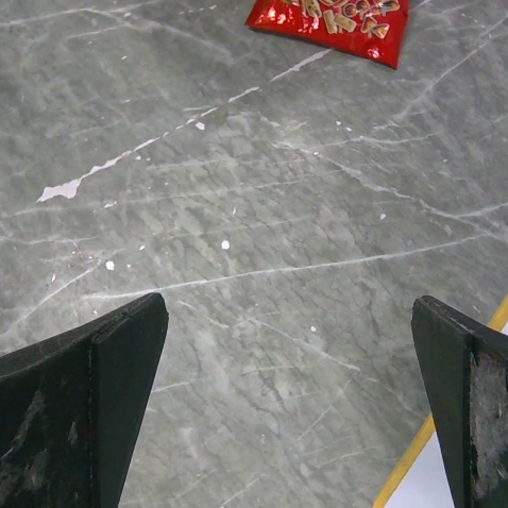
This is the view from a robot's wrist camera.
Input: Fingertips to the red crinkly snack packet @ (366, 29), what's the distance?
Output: 31.1 cm
